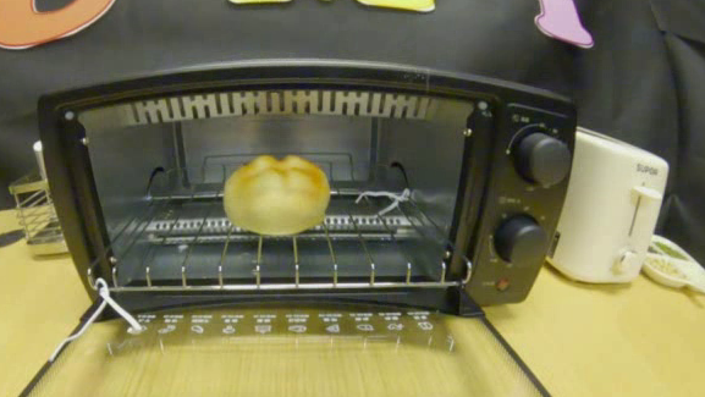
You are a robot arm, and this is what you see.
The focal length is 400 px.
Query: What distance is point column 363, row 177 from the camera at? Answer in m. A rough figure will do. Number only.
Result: 0.44
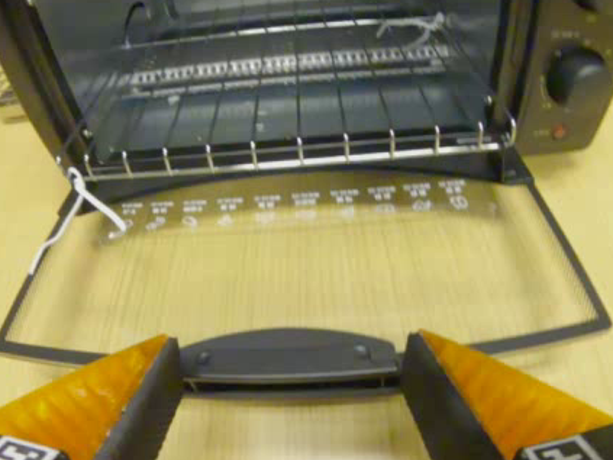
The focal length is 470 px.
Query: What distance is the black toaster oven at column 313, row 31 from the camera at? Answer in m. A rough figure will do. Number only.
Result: 0.33
